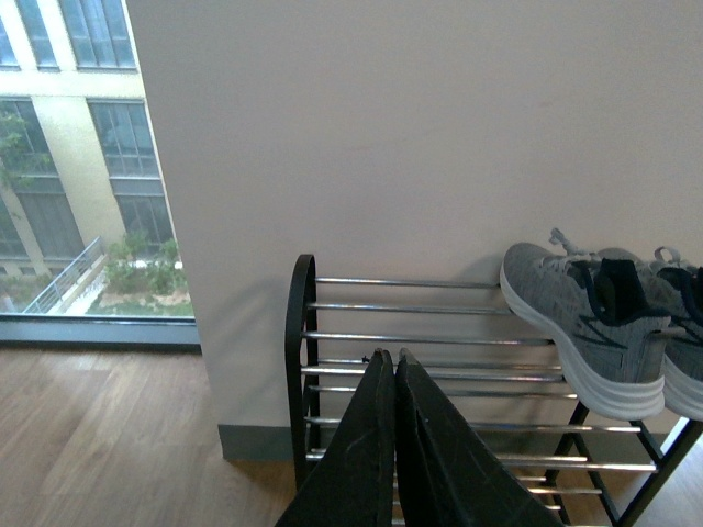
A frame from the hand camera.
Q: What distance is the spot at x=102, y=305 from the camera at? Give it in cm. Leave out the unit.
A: 124.2
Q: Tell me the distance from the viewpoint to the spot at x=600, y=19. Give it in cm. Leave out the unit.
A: 44.9
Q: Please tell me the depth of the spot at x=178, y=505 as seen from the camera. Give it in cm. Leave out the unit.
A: 84.1
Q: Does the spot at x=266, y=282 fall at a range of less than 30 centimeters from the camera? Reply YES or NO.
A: NO
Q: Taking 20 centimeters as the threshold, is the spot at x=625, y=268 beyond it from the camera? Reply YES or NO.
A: YES
